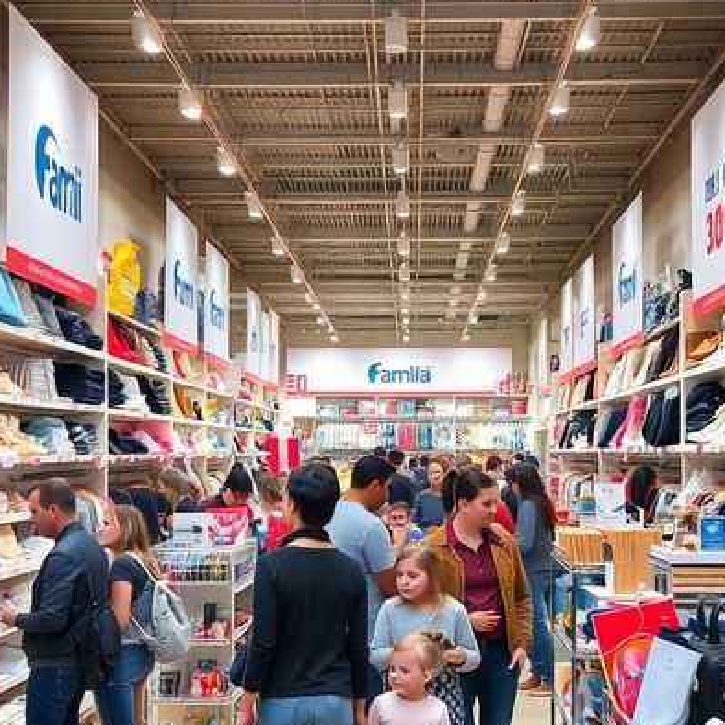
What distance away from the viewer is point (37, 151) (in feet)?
21.7

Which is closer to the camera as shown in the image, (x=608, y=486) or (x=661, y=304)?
(x=608, y=486)

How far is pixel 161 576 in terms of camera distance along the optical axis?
503cm

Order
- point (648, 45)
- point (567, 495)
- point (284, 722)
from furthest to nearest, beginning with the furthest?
point (567, 495)
point (648, 45)
point (284, 722)

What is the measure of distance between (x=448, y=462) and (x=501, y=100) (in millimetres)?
3491

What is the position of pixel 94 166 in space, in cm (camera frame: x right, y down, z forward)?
(-197, -144, 790)

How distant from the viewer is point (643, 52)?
9.29 meters

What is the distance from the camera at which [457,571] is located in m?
4.51

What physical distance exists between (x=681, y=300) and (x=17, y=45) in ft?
17.8

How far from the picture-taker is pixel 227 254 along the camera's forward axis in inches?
706

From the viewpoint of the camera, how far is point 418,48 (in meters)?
9.04

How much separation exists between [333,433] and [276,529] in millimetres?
15513

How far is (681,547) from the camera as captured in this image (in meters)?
4.64

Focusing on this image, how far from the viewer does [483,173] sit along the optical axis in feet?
40.8

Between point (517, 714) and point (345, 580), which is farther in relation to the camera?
point (517, 714)

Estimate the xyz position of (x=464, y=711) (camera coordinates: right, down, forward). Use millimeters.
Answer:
(436, 1487, 4443)

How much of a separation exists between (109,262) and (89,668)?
5.65 meters

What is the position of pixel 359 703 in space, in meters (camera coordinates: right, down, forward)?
(-0.01, 1.20, 3.67)

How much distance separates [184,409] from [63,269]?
512 cm

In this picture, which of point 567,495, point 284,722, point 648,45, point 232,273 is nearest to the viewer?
point 284,722

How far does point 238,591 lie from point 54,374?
92.9 inches

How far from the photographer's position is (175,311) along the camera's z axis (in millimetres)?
10812
